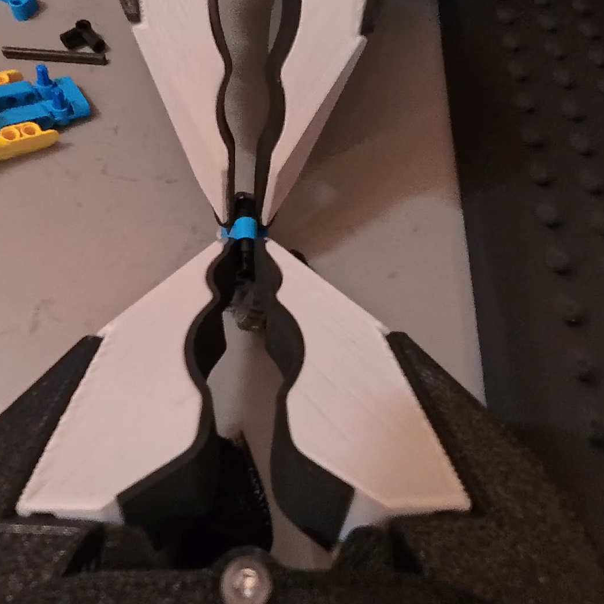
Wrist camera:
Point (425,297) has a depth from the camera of 20.0 centimetres.
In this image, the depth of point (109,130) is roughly 19.9 centimetres.
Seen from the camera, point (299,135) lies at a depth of 13.6 centimetres.
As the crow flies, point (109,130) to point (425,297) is 15.7 centimetres.
